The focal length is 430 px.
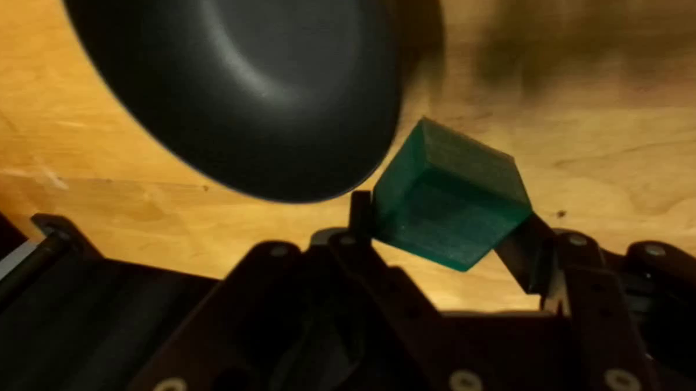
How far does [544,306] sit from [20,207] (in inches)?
27.46

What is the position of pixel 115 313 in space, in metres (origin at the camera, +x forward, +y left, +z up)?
(0.592, 0.316, -0.161)

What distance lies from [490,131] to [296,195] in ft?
0.39

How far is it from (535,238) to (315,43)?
0.18 meters

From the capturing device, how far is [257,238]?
1.378ft

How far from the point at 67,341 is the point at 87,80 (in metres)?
0.39

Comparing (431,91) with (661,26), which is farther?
(431,91)

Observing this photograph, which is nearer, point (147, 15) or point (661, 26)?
point (661, 26)

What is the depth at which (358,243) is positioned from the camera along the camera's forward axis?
122mm

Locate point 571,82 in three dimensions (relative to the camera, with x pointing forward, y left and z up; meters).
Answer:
(0.208, -0.110, 0.056)

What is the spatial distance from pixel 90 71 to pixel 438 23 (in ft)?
0.95

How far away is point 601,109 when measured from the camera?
8.28 inches

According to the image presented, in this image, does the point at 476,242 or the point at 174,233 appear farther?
the point at 174,233

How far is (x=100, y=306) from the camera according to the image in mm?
599

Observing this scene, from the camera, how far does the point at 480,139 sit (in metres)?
0.25

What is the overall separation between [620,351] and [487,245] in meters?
0.07

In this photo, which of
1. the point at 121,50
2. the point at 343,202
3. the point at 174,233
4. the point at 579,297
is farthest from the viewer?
the point at 174,233

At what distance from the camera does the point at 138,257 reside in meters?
0.56

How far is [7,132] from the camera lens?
0.47 meters

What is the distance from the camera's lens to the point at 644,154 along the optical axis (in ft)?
0.71

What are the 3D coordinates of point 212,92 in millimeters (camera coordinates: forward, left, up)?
(277, 86, 66)

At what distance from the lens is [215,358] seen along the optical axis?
8.1 centimetres

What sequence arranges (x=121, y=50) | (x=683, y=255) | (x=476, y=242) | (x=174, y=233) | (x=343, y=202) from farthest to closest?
(x=174, y=233)
(x=343, y=202)
(x=121, y=50)
(x=476, y=242)
(x=683, y=255)
